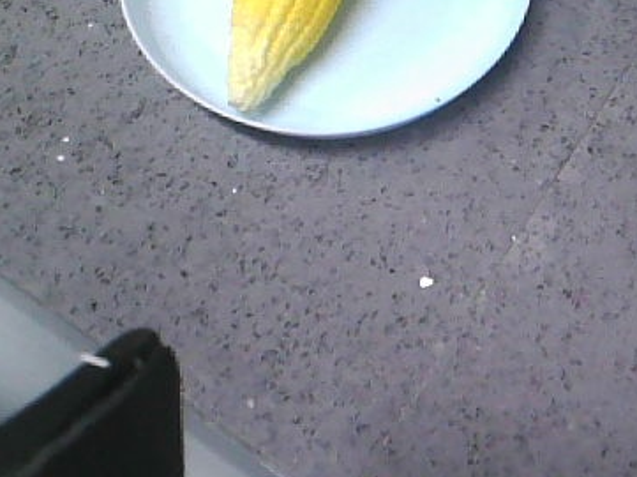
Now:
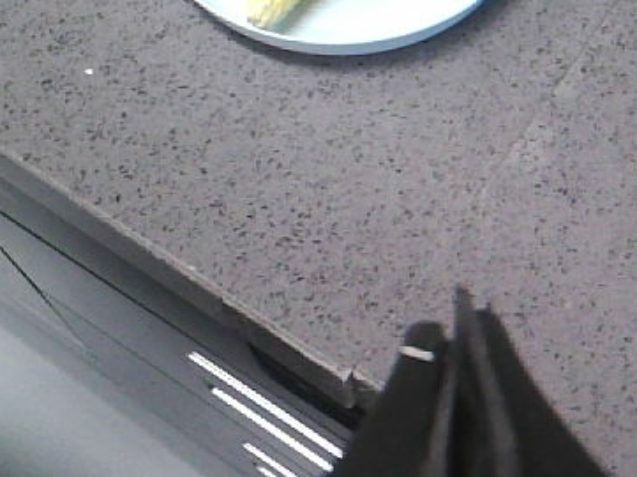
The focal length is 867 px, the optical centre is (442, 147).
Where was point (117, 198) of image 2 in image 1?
[93, 306]
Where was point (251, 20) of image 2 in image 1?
[232, 103]
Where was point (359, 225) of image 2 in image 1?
[349, 335]
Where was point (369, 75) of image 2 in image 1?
[361, 158]
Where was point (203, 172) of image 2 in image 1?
[184, 274]
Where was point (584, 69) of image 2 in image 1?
[591, 149]
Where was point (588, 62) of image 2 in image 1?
[595, 141]
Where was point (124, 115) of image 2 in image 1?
[99, 209]
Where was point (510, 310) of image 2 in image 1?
[510, 432]
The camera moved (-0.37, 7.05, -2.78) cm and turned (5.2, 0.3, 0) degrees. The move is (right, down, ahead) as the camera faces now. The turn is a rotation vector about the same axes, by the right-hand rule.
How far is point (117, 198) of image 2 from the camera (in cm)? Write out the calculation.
In image 1: (93, 306)
Lens distortion: small
Corrected for the turn = (93, 306) rotated by (-5.2, -0.3, 0) degrees = (80, 389)
Parallax in y = 389 - 198 = 191 px
Pixels from centre = 389 - 147 = 242 px
Depth = (focal length × move down - pixels from centre × move ahead) / parallax = (867 × 7.05 - 242 × (-2.78)) / 191 = (6112.35 - (-672.76)) / 191 = 6785.11 / 191 = 35.5 cm
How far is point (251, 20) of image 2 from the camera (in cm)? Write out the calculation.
In image 1: (232, 103)
Lens distortion: small
Corrected for the turn = (232, 103) rotated by (-5.2, -0.3, 0) degrees = (227, 182)
Parallax in y = 182 - 20 = 162 px
Pixels from centre = 182 - 147 = 35 px
Depth = (focal length × move down - pixels from centre × move ahead) / parallax = (867 × 7.05 - 35 × (-2.78)) / 162 = (6112.35 - (-97.3)) / 162 = 6209.65 / 162 = 38.3 cm
